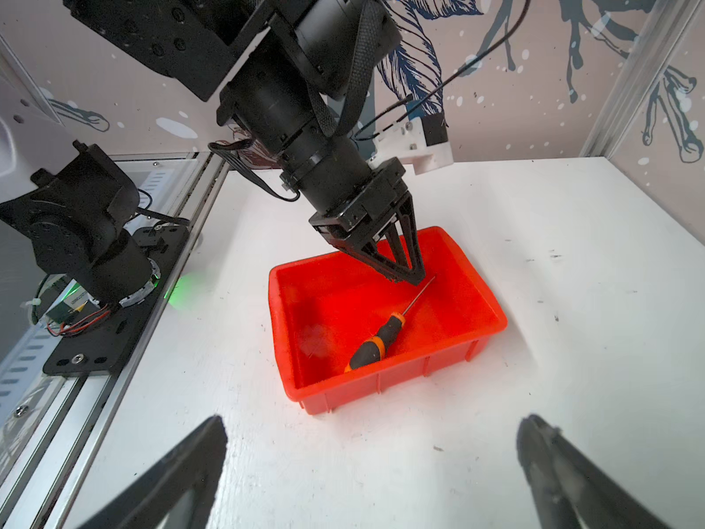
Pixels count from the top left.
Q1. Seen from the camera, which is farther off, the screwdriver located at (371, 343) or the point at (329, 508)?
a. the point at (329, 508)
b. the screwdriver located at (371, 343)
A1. b. the screwdriver located at (371, 343)

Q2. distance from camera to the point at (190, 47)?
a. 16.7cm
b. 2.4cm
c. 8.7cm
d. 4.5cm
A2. a. 16.7cm

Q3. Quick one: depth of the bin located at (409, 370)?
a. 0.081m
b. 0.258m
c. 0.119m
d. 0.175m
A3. b. 0.258m

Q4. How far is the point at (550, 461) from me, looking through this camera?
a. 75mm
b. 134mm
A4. a. 75mm

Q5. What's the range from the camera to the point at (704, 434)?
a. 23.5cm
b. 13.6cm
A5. a. 23.5cm

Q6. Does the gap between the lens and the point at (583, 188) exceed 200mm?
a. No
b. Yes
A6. b. Yes

